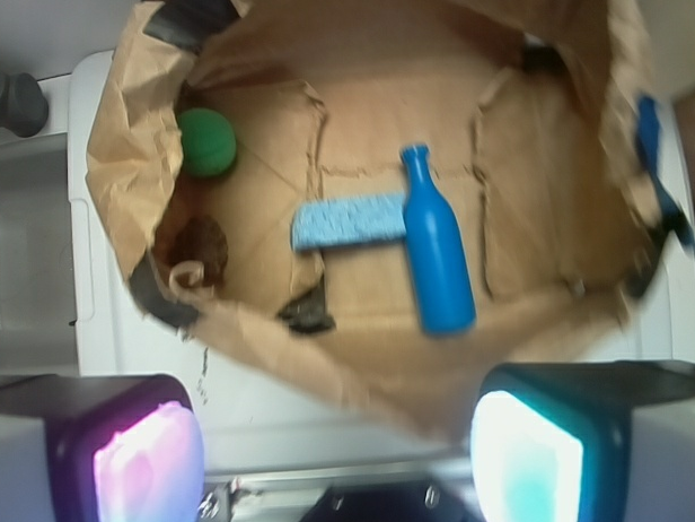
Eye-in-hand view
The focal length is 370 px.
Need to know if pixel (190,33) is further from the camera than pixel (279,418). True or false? false
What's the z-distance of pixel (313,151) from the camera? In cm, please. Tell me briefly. Estimated at 24.4 centimeters.
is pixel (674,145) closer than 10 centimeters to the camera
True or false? false
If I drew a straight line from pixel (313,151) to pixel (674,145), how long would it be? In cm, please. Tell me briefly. approx 27.1 centimeters
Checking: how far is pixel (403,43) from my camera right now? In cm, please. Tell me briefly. Estimated at 25.1 centimeters.
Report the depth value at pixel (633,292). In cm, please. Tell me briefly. Roughly 13.6 centimeters from the viewpoint.
